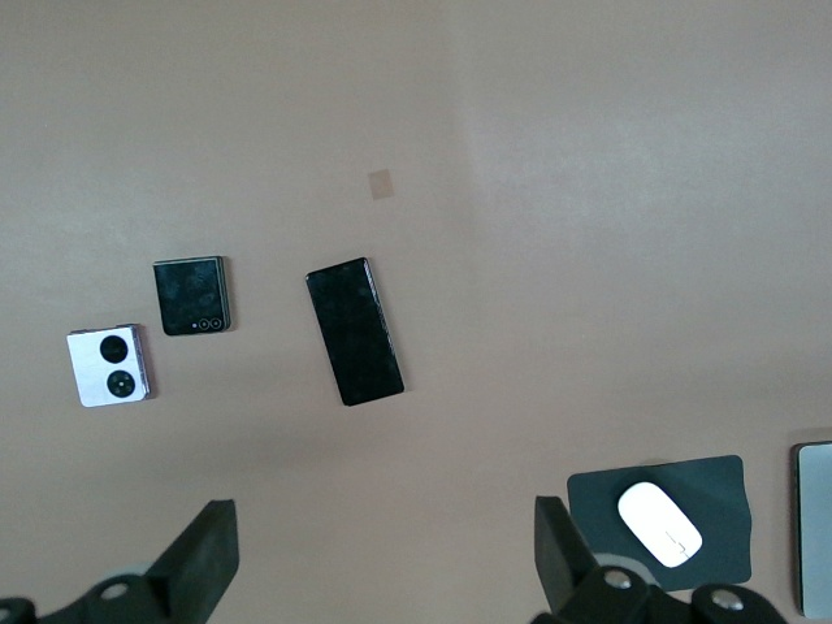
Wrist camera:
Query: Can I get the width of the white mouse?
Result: 2.2 inches
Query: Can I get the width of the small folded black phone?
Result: 3.0 inches
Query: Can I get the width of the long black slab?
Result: 2.8 inches
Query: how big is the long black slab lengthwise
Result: 6.2 inches
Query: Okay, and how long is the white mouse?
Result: 4.4 inches
